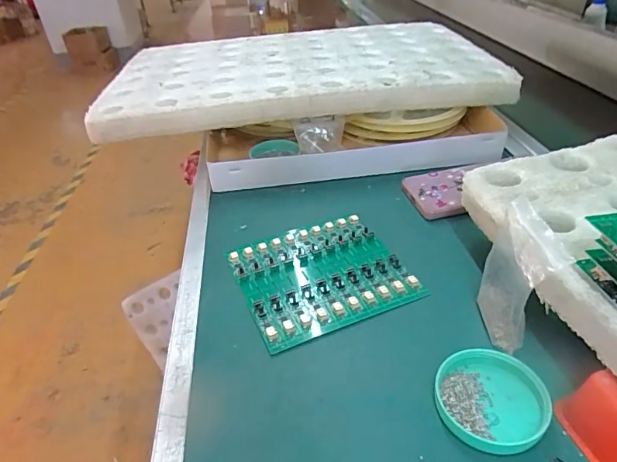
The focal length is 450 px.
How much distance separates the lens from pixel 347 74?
59.4 centimetres

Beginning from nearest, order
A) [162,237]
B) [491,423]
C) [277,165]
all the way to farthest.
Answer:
[491,423] → [277,165] → [162,237]

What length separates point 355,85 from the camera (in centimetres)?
55.8

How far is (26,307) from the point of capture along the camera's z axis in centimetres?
155.7

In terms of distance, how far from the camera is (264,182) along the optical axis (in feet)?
1.712

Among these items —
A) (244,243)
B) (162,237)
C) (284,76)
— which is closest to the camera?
(244,243)

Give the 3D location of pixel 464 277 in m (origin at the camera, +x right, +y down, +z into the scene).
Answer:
(0.133, 0.040, 0.381)

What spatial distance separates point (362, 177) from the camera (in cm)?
53.1

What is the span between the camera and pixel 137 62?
0.743 m

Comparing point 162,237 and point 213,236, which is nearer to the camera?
point 213,236

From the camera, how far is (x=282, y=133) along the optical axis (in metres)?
0.603

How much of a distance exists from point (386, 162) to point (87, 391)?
44.73 inches

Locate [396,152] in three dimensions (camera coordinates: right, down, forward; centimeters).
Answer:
(10.0, -8.9, 50.9)

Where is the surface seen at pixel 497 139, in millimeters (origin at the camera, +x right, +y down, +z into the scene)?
(216, -104, 514)

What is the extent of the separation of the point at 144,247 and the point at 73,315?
40.6cm

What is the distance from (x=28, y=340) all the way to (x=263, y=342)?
1422 millimetres

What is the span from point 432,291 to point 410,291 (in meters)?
0.019

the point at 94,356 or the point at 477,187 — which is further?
the point at 94,356

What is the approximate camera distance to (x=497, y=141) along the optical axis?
1.689 ft

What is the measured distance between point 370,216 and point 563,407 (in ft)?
0.799

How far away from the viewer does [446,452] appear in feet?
0.859

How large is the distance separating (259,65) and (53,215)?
1710 mm

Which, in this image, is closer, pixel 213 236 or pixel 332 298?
pixel 332 298
